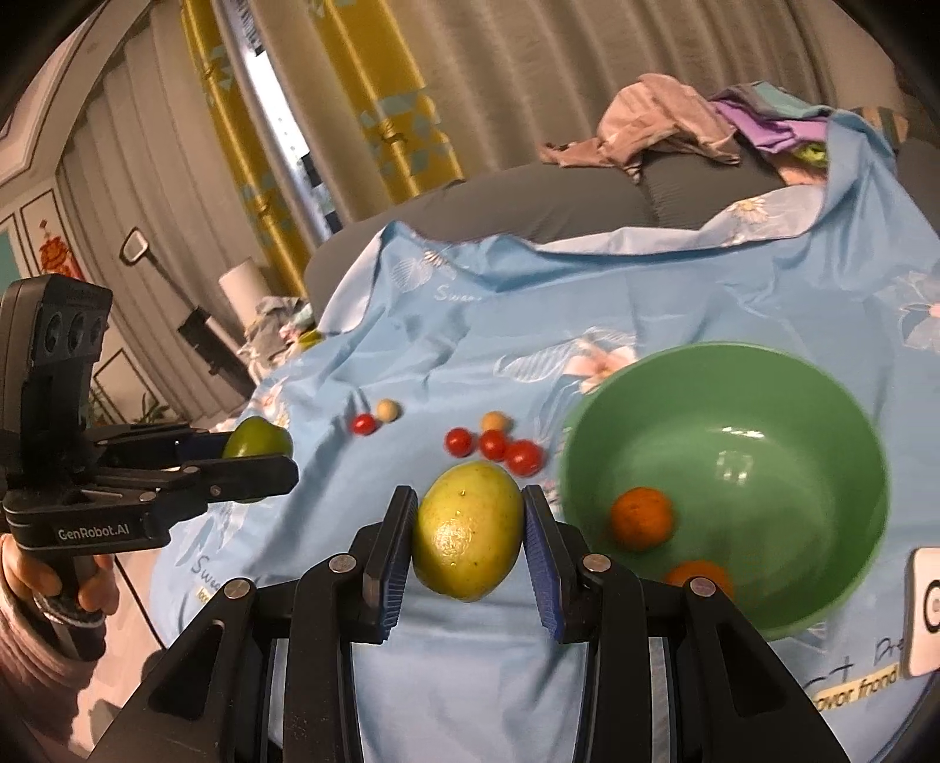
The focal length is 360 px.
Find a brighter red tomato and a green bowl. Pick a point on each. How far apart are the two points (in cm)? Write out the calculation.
Brighter red tomato: pixel (523, 456), depth ~ 28.7 cm
Green bowl: pixel (768, 462), depth ~ 19.6 cm
Difference across the image ~ 17.6 cm
Depth difference = 28.7 - 19.6 = 9.1 cm
Straight-line distance = sqrt(difference across the image**2 + depth difference**2) = sqrt(17.6**2 + 9.1**2) = 19.8 cm
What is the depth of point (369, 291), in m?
0.716
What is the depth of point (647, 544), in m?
0.191
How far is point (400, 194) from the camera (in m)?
1.008
